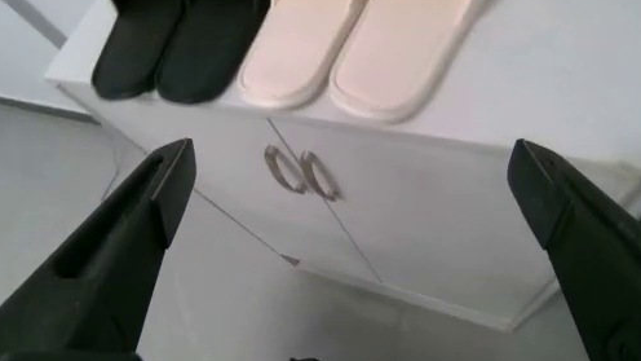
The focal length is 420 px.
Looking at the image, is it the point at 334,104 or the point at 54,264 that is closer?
the point at 54,264

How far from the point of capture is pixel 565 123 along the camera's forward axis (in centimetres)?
30.2

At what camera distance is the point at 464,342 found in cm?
102.2

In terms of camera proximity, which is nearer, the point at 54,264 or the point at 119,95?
the point at 54,264

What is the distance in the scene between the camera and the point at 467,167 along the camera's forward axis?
0.346m

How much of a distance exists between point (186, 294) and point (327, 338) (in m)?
0.447

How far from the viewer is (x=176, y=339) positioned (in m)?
1.211

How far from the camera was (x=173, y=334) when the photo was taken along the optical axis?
4.002 feet

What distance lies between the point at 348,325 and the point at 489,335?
350mm

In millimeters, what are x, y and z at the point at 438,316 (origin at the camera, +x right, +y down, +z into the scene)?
(298, 343, 1059)

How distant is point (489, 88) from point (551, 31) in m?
0.078

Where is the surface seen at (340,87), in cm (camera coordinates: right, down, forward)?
(1.6, -7.8, 35.1)

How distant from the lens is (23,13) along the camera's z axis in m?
1.012

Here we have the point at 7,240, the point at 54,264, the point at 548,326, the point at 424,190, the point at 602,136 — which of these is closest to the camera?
the point at 54,264

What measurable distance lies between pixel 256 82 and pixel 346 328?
0.883 meters

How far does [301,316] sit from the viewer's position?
1.146 metres

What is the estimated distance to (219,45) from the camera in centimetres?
38.9

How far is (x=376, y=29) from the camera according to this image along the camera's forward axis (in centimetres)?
36.0

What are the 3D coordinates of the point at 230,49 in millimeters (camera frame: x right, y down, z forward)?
(-83, -121, 386)

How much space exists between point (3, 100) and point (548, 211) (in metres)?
2.263

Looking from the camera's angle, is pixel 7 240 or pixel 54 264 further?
pixel 7 240

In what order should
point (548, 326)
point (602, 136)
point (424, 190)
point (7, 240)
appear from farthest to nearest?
point (7, 240) > point (548, 326) > point (424, 190) > point (602, 136)

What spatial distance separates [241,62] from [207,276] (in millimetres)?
987
